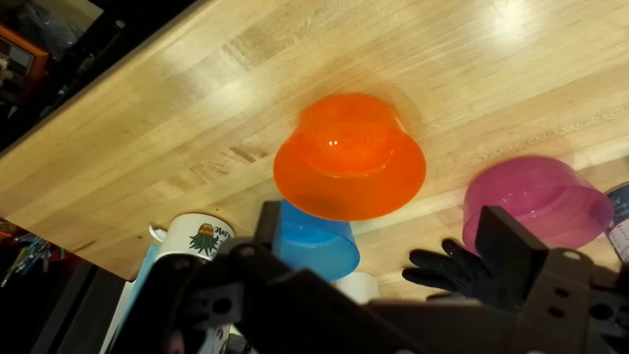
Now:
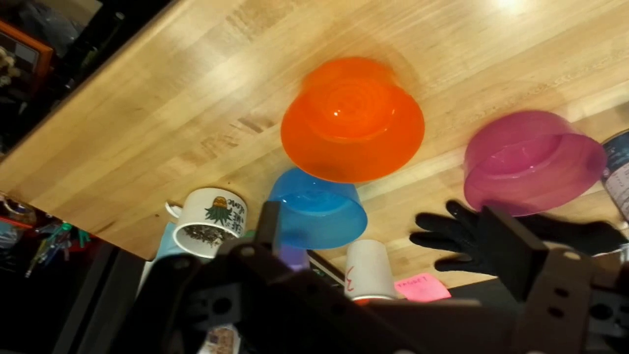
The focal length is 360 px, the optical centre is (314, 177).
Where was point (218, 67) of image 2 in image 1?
[212, 95]
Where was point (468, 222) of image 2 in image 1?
[463, 262]
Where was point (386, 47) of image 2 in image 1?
[389, 85]
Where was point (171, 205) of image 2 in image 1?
[155, 229]
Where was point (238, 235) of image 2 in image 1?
hidden
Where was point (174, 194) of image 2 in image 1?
[159, 218]
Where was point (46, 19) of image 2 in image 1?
[45, 22]
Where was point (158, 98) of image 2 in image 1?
[147, 122]
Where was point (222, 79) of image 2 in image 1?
[216, 107]
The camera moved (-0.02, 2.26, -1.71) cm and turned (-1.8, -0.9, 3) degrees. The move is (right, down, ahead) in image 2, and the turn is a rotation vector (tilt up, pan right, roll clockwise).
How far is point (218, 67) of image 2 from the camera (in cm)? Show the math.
Match in image 1: (212, 95)
Lens distortion: small
Without the rotation = (212, 95) rotated by (1.8, 0.9, -3) degrees = (213, 89)
Parallax in y = 89 - 67 = 22 px
Pixels from centre = 89 - 177 = -88 px
Depth = (focal length * move down - pixels from centre * move ahead) / parallax = (360 * 2.26 - (-88) * (-1.71)) / 22 = (813.6 - 150.48) / 22 = 663.12 / 22 = 30.1 cm
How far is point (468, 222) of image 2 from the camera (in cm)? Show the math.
Match in image 1: (463, 262)
Lens distortion: small
Without the rotation = (463, 262) rotated by (1.8, 0.9, -3) degrees = (473, 243)
Parallax in y = 243 - 222 = 21 px
Pixels from centre = 243 - 177 = 66 px
Depth = (focal length * move down - pixels from centre * move ahead) / parallax = (360 * 2.26 - 66 * (-1.71)) / 21 = (813.6 - (-112.86)) / 21 = 926.46 / 21 = 44.1 cm
